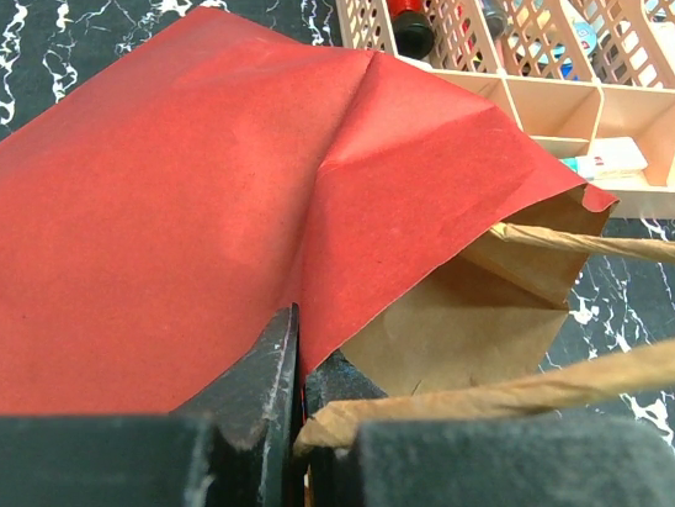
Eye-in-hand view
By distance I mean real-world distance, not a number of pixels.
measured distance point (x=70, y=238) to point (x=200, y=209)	5.7 cm
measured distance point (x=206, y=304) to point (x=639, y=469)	16.3 cm
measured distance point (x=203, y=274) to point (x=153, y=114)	7.4 cm
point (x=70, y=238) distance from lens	20.2 cm
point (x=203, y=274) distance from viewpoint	18.5 cm
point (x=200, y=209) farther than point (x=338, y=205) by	4.5 cm
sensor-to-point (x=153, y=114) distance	21.1 cm
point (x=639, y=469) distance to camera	3.3 cm
